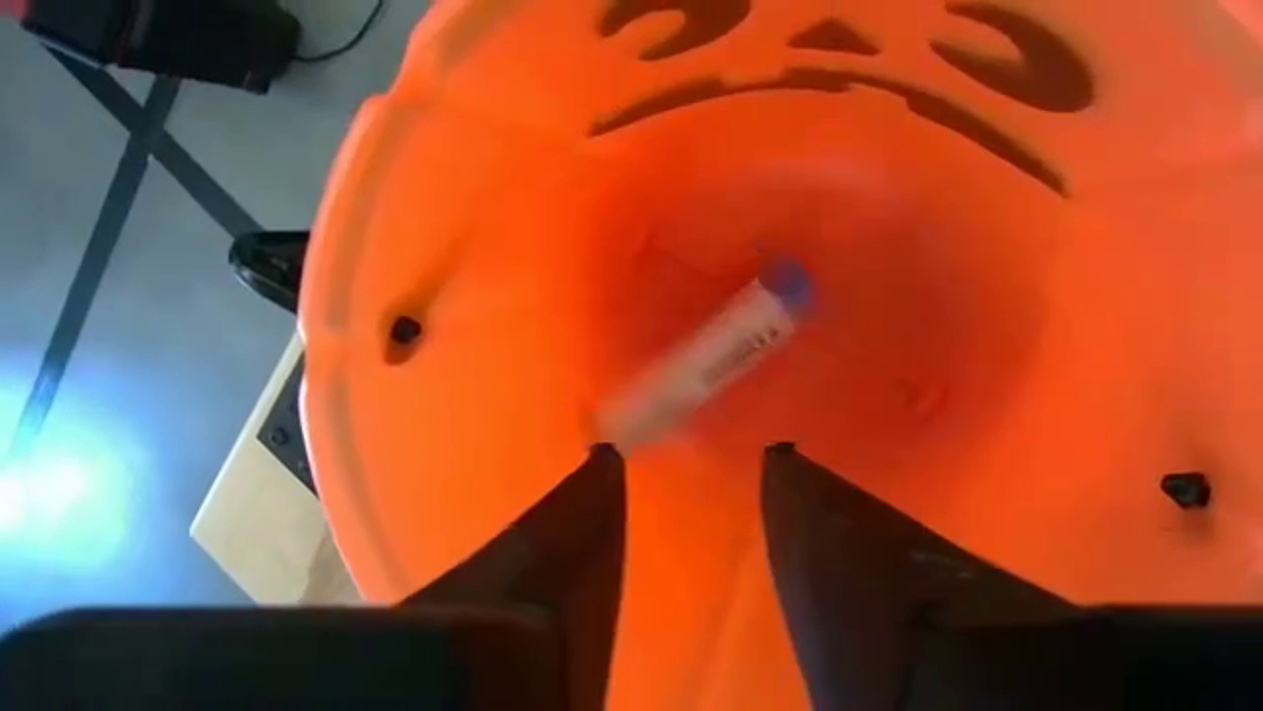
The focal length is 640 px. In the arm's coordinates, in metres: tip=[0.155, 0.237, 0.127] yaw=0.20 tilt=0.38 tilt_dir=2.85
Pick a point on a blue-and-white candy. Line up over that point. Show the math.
Blue-and-white candy: at (705, 356)
Going straight down, the gripper lands at: (787, 356)
Offset right in the picture ≈ -0.026 m
Offset up in the picture ≈ 0.000 m
Picture right, in the arm's axes = (cos(yaw), sin(yaw)) = (cos(0.20), sin(0.20)) = (0.980, 0.199)
Picture up, in the arm's axes = (-sin(yaw), cos(yaw)) = (-0.199, 0.980)
Move = offset right × picture right + offset up × picture up = -0.026 × (0.980, 0.199) + 0.000 × (-0.199, 0.980) = (-0.025, -0.005) m
New position = tip + move = (0.155, 0.237) + (-0.025, -0.005) = (0.130, 0.232) m
Length of the move = √((-0.025)² + (-0.005)²) = 0.025 m
Lined up already (within 0.02 m)? 0.025 ≥ 0.02, so no
